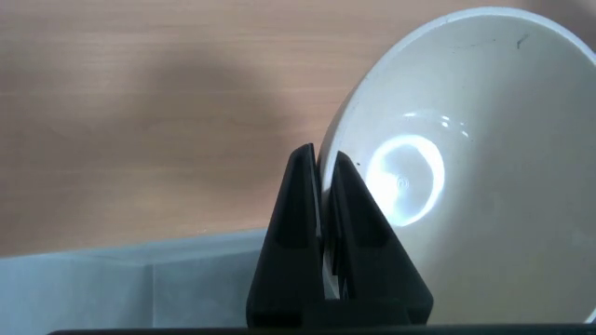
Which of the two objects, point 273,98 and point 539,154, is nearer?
point 539,154

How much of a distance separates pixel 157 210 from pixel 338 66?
0.838ft

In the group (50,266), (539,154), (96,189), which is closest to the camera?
(539,154)

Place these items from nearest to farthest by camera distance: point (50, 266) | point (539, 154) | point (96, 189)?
point (539, 154) → point (96, 189) → point (50, 266)

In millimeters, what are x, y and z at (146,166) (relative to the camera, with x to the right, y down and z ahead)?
(-145, -5, 292)

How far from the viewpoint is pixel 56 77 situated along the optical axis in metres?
0.292

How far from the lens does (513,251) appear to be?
15.5 cm

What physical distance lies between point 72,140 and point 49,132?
20mm

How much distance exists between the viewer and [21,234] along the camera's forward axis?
0.259 meters

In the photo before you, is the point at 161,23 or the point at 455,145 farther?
the point at 161,23

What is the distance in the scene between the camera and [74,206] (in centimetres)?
27.1

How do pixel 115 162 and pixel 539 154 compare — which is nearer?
pixel 539 154

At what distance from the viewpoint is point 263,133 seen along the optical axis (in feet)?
1.064

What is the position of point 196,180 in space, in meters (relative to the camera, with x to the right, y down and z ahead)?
(-0.099, 0.008, 0.300)

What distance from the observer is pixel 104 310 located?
547 mm

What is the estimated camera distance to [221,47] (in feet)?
1.108

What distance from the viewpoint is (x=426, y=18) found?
1.314 ft

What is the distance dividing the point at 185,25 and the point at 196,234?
0.228m

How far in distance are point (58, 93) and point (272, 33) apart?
0.229 metres

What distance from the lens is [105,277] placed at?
0.557 metres

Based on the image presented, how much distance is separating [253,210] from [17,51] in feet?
0.896

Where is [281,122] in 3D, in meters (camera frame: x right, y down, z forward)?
(-0.017, -0.054, 0.331)

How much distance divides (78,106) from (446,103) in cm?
31.9
